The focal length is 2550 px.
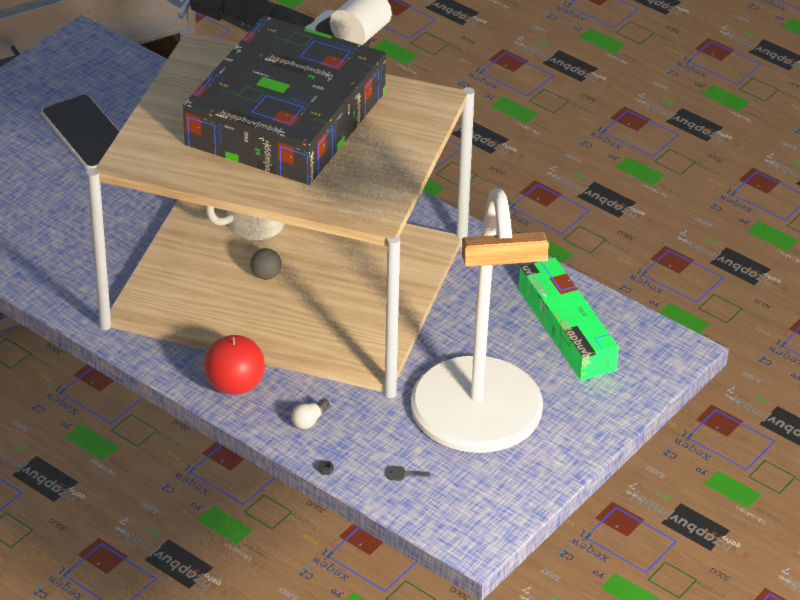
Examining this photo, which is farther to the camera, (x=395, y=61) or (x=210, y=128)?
(x=395, y=61)

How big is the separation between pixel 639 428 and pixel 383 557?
3.158 feet

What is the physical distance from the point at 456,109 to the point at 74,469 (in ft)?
4.015

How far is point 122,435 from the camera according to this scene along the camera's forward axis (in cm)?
411.6

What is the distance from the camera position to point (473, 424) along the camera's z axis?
3025 mm

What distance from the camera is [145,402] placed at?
417.3cm

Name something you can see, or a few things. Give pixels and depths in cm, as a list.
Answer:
- key (402, 473): 298.2 cm
- phone (82, 128): 345.0 cm

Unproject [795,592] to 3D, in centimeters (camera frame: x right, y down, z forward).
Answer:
(60.3, 44.6, 389.0)

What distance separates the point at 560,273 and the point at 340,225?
1.232 ft

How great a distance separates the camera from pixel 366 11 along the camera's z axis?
318.1 centimetres

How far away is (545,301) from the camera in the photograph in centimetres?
315.6

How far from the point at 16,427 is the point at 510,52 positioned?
133.4 cm

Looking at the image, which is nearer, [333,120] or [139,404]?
[333,120]

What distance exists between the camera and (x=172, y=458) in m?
4.079

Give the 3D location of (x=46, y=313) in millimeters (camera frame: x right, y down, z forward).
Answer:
(-441, 17, 3184)

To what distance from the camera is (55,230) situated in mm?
3303

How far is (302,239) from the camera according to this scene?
3279 millimetres

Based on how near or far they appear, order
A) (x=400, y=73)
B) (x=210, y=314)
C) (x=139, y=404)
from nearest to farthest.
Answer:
(x=210, y=314)
(x=139, y=404)
(x=400, y=73)
